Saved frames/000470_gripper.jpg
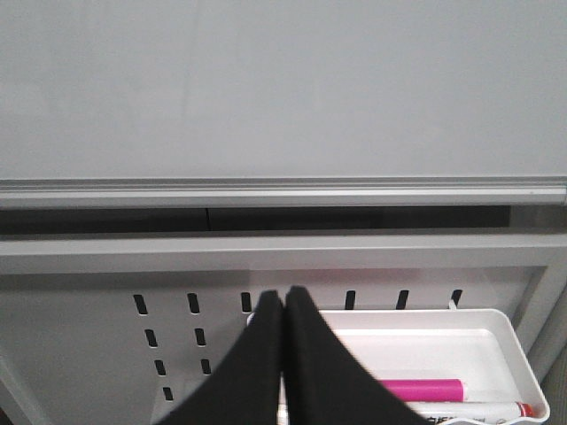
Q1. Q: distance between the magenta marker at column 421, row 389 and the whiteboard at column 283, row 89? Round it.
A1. 23 cm

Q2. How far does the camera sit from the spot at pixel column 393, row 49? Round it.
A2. 25 cm

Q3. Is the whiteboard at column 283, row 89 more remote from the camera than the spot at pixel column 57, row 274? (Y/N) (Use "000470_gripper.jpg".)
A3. N

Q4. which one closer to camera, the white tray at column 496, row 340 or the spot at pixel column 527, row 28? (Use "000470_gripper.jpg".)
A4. the spot at pixel column 527, row 28

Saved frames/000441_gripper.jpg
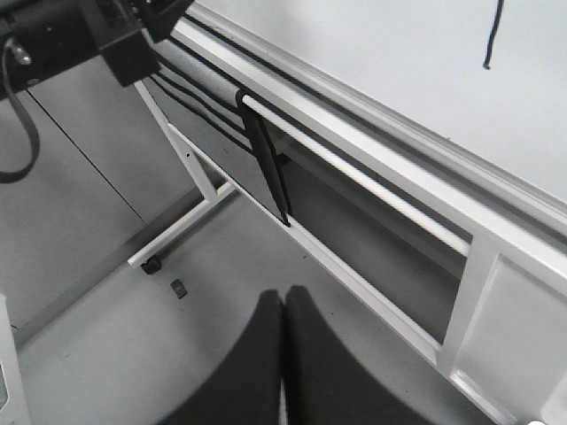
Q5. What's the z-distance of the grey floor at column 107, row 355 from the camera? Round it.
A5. 116 cm

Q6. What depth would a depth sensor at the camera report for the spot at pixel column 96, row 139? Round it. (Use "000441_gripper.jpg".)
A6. 95 cm

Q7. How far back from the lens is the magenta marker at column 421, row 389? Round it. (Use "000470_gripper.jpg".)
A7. 31 cm

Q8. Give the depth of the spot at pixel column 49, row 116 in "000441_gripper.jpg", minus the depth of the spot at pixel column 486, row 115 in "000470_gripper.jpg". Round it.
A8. 59 cm

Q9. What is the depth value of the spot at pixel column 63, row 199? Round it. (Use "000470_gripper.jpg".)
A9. 28 cm

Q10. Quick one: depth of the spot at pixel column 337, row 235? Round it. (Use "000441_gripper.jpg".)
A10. 119 cm

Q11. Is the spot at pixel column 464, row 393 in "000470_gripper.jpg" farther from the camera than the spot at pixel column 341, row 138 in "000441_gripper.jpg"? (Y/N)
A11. N

